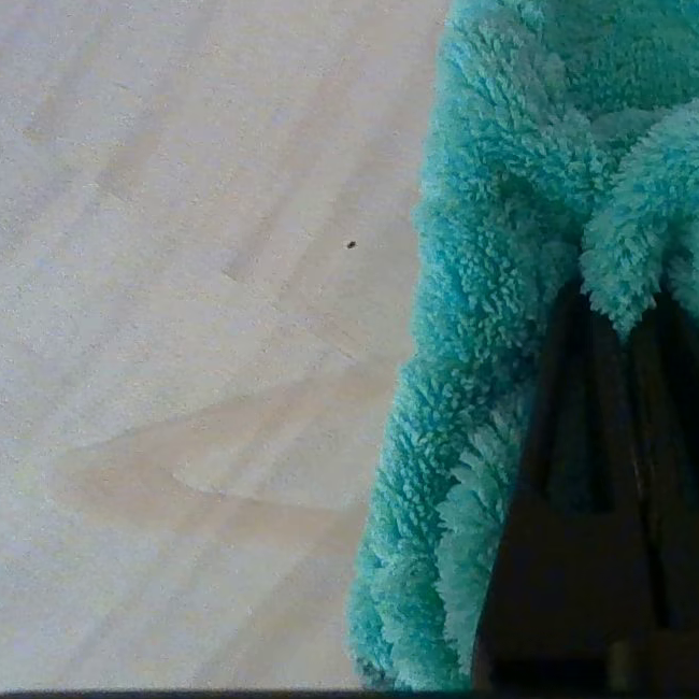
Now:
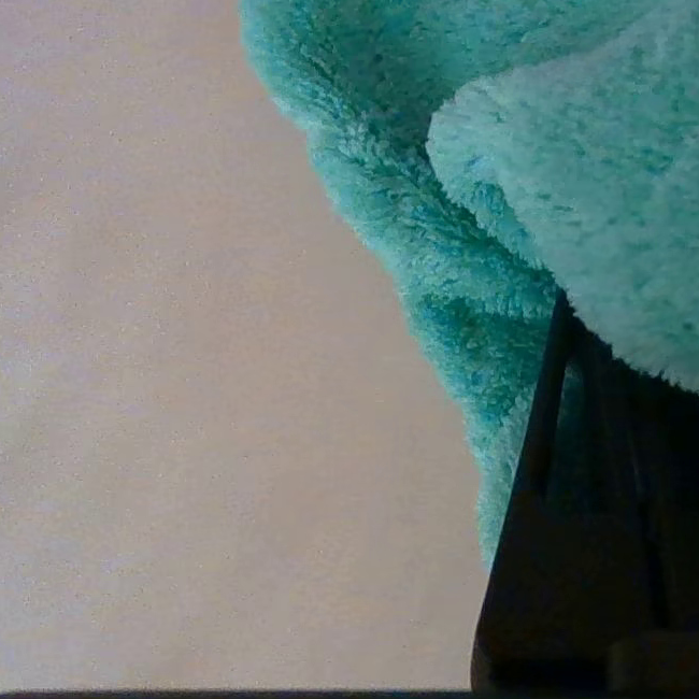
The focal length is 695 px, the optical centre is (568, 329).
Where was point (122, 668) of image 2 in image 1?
out of view
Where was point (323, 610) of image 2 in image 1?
out of view
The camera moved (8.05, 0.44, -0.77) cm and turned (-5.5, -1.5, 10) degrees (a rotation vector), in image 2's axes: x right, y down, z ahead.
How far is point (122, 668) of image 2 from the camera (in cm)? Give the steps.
In image 1: out of view, so can't triangulate
Depth by eye ≈ 13.0 cm
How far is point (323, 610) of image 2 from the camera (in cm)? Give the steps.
In image 1: out of view, so can't triangulate
Depth by eye ≈ 13.7 cm
